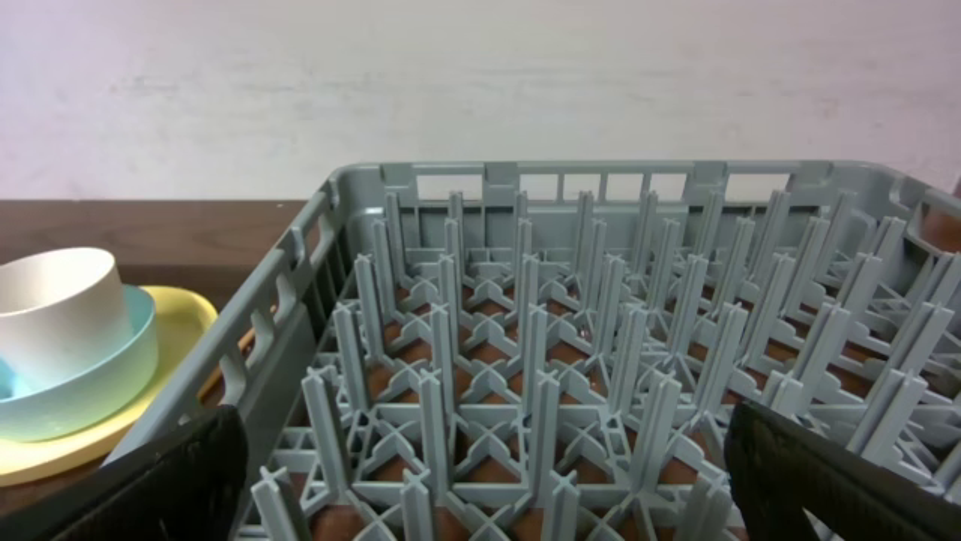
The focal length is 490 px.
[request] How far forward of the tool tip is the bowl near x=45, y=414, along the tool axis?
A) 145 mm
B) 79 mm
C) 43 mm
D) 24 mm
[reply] A) 145 mm
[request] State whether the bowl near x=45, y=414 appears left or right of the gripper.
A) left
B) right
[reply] A) left
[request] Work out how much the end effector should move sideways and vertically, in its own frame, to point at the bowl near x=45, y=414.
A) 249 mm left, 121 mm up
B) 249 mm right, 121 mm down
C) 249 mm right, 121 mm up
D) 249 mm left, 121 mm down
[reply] D) 249 mm left, 121 mm down
